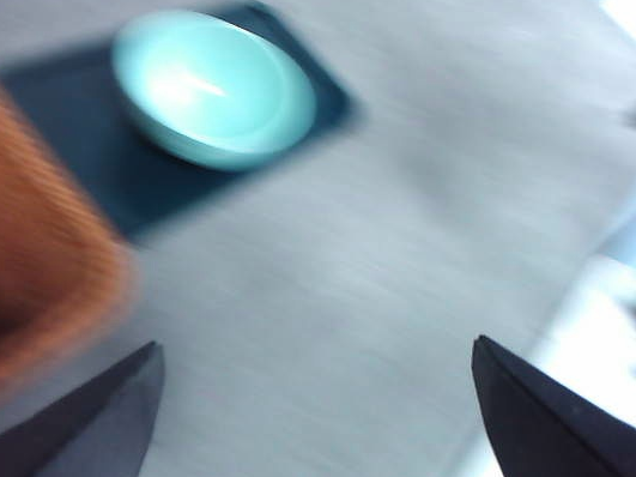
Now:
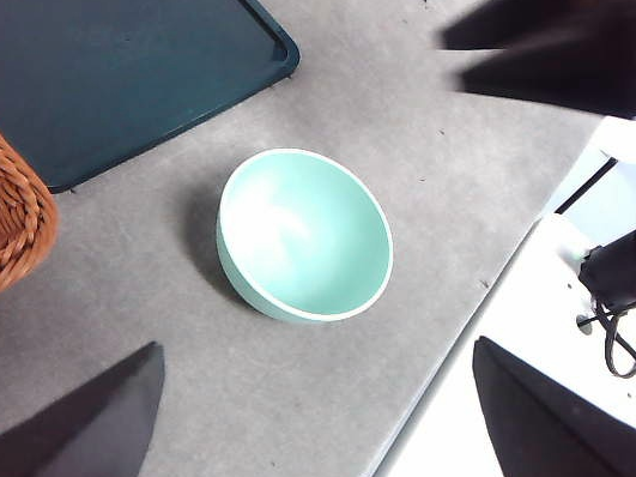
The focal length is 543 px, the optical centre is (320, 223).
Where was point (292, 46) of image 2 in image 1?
[345, 95]
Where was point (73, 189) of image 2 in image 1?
[143, 244]
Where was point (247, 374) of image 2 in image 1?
[306, 431]
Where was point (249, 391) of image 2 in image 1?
[309, 449]
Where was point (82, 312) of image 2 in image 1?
hidden
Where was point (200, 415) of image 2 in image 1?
[261, 473]
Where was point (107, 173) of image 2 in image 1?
[174, 227]
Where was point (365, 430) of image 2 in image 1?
out of view
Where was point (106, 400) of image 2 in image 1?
on the gripper
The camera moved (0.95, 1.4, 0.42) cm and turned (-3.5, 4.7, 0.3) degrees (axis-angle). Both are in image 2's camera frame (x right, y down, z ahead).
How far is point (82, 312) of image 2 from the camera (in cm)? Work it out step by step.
Same point in image 1: hidden, so can't triangulate
Depth ≈ 31.2 cm
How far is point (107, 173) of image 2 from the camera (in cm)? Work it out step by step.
Same point in image 1: (174, 227)
Lens distortion: small
Without the rotation = (174, 227) rotated by (3.5, -4.7, -0.3) degrees = (125, 194)
Shift in y = 194 - 173 = 21 px
Pixels from centre = 194 - 223 = -29 px
Depth = (focal length * move down - pixels from centre * move ahead) / shift = (543 * 1.4 - (-29) * 0.42) / 21 = (760.2 - (-12.18)) / 21 = 772.38 / 21 = 36.8 cm
